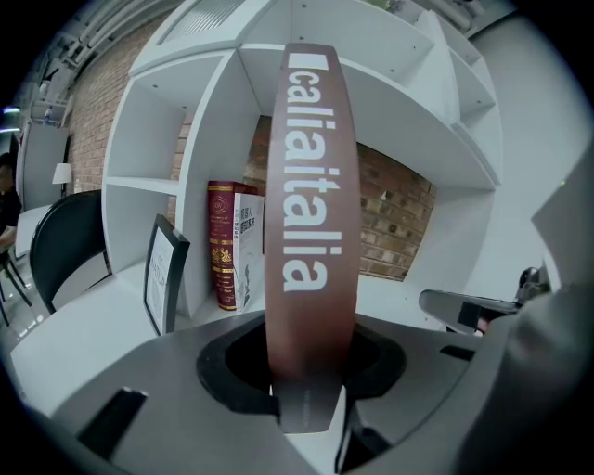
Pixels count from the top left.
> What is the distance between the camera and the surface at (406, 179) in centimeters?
About 46.0 centimeters.
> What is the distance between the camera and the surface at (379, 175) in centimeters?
About 45.6 centimeters.
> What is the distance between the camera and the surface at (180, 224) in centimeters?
About 17.6 centimeters.
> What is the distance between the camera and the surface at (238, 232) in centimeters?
About 23.5 centimeters.
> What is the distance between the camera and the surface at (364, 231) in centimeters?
About 51.6 centimeters.
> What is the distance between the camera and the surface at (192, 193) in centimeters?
About 18.1 centimeters.
